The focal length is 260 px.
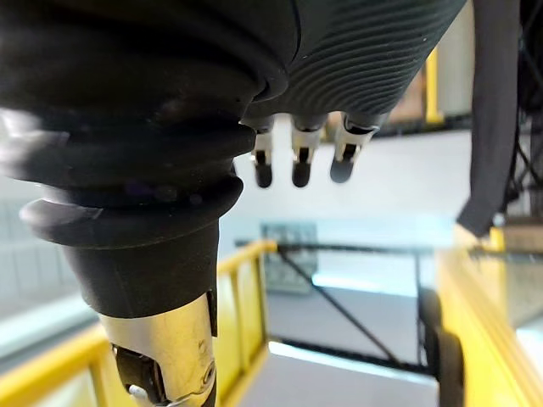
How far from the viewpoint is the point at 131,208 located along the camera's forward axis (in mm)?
60

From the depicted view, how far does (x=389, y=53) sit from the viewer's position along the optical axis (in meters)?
0.07

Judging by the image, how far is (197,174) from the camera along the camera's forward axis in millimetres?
64

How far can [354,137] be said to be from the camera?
0.463 feet

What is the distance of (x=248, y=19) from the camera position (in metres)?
0.05

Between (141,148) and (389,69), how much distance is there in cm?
7.7

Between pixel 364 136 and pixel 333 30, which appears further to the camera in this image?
pixel 364 136

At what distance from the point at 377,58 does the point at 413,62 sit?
0.01 metres

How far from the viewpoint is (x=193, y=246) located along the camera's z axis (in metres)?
0.08

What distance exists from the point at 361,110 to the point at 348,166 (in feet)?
0.20

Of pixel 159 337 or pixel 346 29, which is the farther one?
pixel 159 337

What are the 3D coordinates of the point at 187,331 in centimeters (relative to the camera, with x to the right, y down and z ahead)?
(-2.7, 4.1, 8.9)

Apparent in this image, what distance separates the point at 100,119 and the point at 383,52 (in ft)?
0.24

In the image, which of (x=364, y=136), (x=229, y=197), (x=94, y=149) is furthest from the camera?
(x=364, y=136)

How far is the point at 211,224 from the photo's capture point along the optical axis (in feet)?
0.24

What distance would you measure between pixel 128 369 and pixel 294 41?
4.41 inches

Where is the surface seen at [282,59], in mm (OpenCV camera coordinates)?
(4, -39, 66)

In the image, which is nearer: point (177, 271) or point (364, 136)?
point (177, 271)

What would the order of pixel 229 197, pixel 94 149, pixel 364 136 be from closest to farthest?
pixel 94 149
pixel 229 197
pixel 364 136

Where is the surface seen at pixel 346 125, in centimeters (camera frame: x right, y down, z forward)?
(4.0, -4.3, 12.6)

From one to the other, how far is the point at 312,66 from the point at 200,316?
0.09m

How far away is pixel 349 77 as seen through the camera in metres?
0.08

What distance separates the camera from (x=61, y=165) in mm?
50
